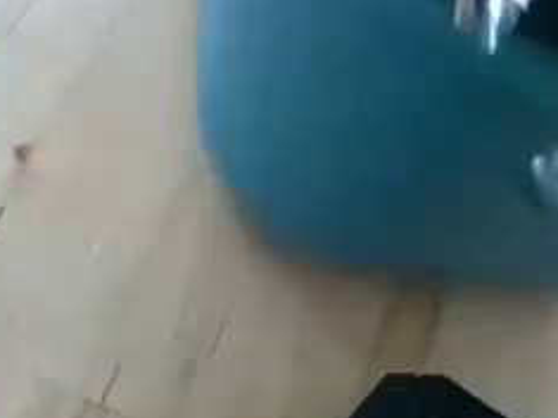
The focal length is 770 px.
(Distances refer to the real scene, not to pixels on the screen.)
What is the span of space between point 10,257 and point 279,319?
3.7 cm

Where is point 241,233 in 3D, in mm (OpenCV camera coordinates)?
(-5, 4, 118)

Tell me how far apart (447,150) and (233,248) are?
43mm

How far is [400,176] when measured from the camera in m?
0.09

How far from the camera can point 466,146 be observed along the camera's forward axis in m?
0.08

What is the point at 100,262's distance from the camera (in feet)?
0.36

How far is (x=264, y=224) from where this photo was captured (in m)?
0.12

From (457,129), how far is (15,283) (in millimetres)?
60

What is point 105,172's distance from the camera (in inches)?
4.53

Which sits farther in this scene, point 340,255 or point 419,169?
point 340,255

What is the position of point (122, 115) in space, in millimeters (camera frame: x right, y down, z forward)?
(-23, -14, 120)

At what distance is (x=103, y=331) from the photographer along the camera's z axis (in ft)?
0.34

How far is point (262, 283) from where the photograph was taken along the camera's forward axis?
0.12 metres

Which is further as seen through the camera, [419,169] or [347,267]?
[347,267]

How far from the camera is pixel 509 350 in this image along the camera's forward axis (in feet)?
0.41

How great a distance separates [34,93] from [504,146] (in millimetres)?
70

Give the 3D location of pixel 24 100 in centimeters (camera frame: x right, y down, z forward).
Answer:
(-3.6, -1.5, 11.6)

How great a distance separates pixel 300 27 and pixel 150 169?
0.04m

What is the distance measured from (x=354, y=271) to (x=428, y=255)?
0.01m

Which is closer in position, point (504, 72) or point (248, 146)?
point (504, 72)

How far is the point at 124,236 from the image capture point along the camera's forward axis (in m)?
0.11
